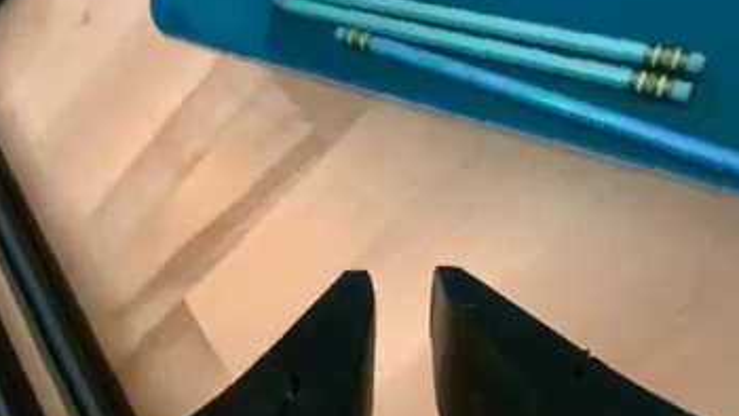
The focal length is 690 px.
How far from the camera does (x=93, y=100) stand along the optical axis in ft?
1.230

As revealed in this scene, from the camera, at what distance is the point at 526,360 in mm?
74

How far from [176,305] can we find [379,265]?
111mm

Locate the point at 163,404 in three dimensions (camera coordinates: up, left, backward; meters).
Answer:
(-0.096, 0.102, -0.333)

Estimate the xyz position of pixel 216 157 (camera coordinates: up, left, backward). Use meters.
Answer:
(0.025, 0.076, -0.334)

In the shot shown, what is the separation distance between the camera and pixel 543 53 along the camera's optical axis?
26.4cm

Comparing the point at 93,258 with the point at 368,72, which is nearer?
the point at 368,72

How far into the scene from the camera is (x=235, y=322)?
320 mm

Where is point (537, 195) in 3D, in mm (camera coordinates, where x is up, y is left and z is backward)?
(5, -64, -268)

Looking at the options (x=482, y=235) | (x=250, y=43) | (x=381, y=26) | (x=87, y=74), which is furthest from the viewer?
(x=87, y=74)

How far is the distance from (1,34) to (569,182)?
360mm

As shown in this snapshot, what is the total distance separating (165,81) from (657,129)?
23.8 centimetres

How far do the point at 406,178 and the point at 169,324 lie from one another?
0.142m

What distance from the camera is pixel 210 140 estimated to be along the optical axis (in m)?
0.337

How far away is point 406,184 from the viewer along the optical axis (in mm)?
290

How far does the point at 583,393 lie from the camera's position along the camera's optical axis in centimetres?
6.7

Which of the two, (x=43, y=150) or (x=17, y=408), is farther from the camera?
(x=43, y=150)

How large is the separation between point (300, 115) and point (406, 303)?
0.100 metres

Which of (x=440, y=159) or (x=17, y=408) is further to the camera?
(x=17, y=408)

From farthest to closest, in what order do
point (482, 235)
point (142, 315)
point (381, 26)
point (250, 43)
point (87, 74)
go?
point (87, 74), point (142, 315), point (250, 43), point (381, 26), point (482, 235)

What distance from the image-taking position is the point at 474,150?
28.0 cm

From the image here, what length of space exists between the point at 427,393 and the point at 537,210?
0.278ft

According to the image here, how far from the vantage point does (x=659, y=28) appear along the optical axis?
25.4 centimetres
